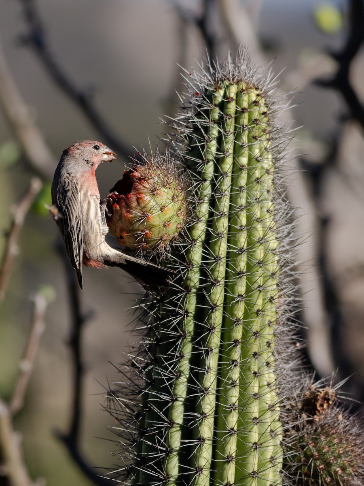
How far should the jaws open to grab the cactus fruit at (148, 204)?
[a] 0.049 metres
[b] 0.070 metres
[a] 0.049 metres
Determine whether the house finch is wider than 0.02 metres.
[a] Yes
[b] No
[a] Yes
